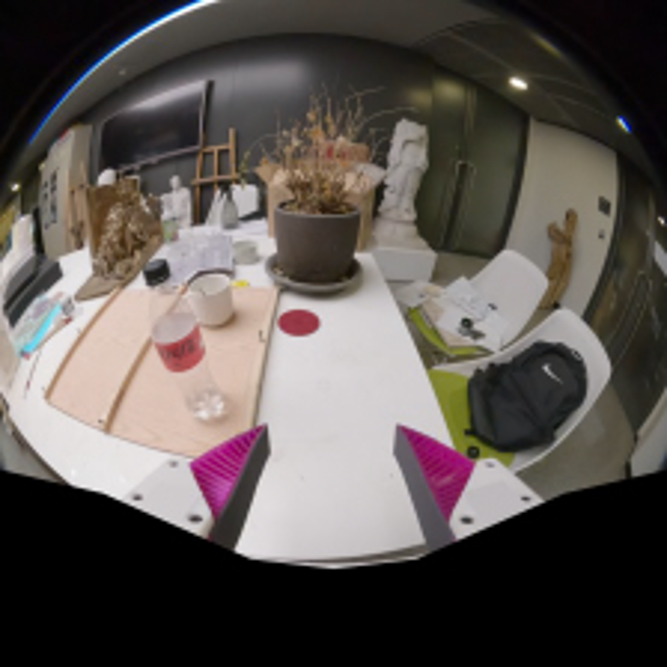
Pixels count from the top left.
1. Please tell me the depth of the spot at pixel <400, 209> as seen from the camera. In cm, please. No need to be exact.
209 cm
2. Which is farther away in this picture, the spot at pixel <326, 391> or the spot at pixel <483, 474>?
The spot at pixel <326, 391>
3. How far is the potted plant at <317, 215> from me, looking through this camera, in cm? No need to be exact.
53 cm
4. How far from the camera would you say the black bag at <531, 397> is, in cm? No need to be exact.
59 cm
